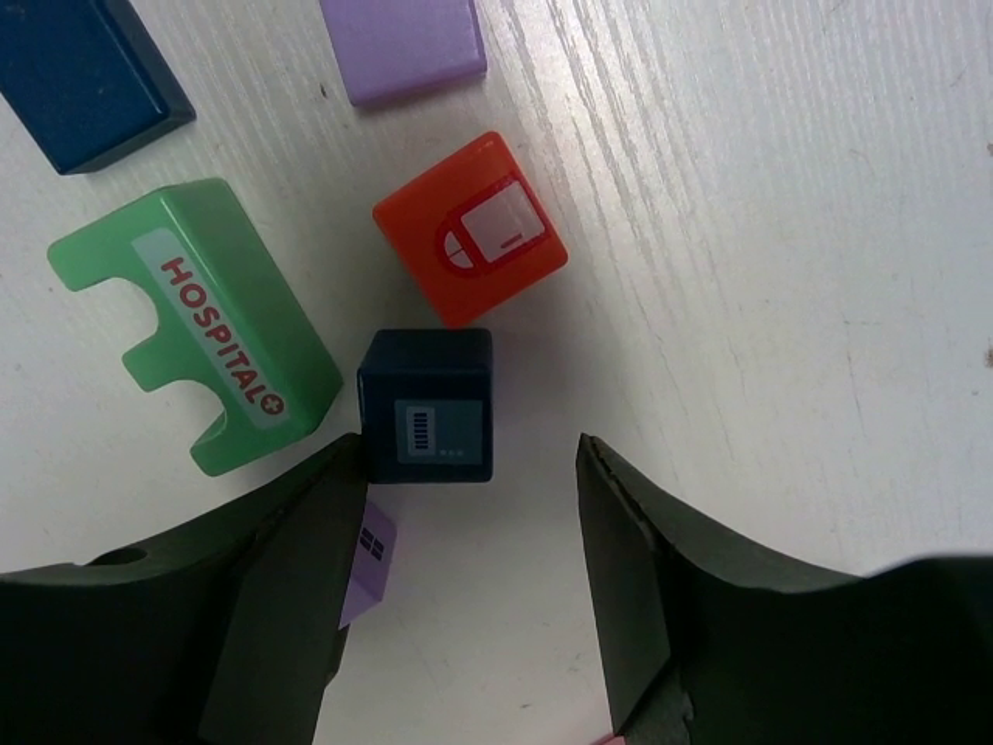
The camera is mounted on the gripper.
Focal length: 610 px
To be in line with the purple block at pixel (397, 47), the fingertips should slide 14 mm left.
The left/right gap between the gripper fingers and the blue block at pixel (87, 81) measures 77 mm left.
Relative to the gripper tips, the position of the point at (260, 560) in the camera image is lower.
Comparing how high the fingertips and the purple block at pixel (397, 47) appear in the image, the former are lower.
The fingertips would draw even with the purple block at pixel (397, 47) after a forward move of 47 mm.
